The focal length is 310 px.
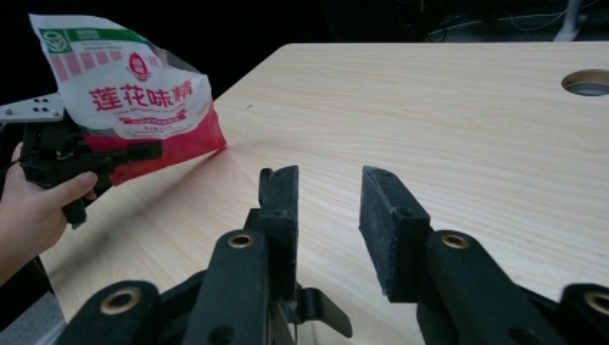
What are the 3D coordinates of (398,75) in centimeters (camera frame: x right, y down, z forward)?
(14.0, -14.3, 46.1)

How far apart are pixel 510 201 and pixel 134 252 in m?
0.414

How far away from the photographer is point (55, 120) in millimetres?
306

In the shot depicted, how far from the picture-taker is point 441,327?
6.7 centimetres

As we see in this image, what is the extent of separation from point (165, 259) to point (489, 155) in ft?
1.197

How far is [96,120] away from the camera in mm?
327

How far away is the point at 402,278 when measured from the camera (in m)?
0.078

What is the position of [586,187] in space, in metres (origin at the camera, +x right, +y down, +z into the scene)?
(0.230, 0.013, 0.252)

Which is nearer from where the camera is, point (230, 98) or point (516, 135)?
point (516, 135)

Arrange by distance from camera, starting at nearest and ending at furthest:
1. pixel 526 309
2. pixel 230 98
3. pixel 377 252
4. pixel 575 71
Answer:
1. pixel 526 309
2. pixel 377 252
3. pixel 575 71
4. pixel 230 98

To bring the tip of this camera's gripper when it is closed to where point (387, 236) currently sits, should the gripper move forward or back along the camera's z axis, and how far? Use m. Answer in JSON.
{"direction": "back", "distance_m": 0.031}

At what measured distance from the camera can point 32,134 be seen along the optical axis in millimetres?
311

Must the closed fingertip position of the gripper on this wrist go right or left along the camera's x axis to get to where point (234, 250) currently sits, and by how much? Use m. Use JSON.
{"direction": "left", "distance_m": 0.024}

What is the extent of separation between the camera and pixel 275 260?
76 mm

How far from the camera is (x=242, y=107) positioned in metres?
0.561

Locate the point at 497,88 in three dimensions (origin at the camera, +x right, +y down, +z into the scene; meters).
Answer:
(0.231, -0.100, 0.371)

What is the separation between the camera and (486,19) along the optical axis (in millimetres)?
1573

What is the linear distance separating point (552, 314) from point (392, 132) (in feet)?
1.083

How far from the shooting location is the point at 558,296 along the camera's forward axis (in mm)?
208

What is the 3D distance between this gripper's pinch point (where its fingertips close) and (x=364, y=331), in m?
0.170

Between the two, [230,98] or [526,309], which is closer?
[526,309]

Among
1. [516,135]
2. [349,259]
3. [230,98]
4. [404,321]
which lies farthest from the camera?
[230,98]

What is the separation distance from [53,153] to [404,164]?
37.6 centimetres

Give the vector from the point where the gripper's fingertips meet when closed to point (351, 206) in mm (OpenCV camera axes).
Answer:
(39, 28, 208)

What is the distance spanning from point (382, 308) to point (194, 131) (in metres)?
0.312

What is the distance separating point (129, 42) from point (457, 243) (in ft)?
1.115

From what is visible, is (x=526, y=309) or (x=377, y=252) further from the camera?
(x=377, y=252)
